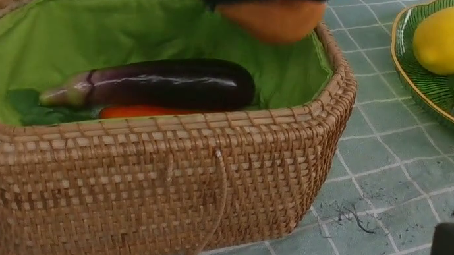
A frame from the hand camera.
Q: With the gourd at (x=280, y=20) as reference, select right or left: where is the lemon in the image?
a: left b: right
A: b
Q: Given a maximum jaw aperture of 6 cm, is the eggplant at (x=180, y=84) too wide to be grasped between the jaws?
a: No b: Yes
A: a
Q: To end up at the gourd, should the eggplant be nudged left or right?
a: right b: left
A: a
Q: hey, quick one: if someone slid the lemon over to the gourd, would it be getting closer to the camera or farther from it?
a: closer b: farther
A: a
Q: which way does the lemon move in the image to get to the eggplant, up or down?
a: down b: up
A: a
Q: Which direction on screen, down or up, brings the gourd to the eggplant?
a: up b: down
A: b
